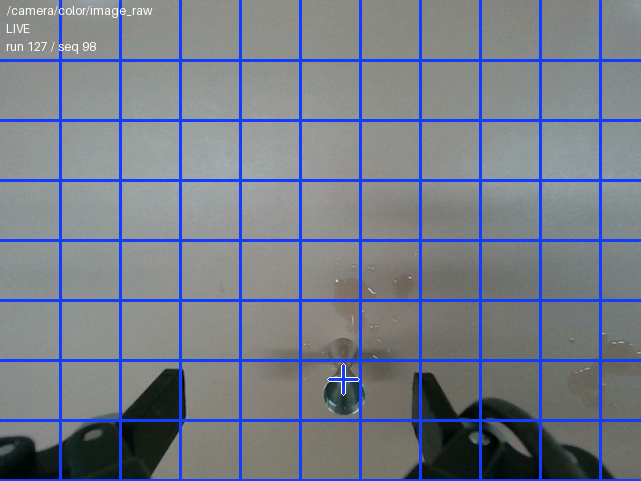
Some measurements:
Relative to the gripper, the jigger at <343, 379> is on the right.
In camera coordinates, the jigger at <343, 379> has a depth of 45 centimetres.
